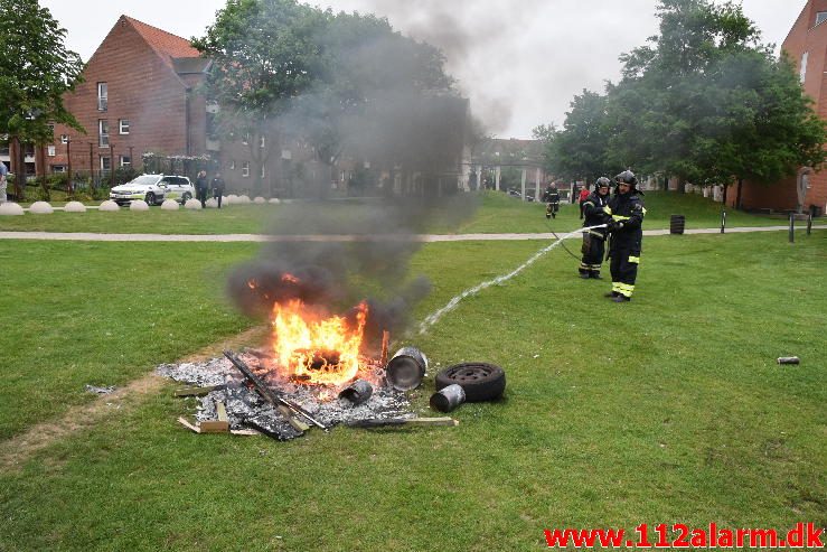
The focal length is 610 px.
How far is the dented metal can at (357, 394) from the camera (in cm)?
600.8
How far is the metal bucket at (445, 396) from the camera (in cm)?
593.4
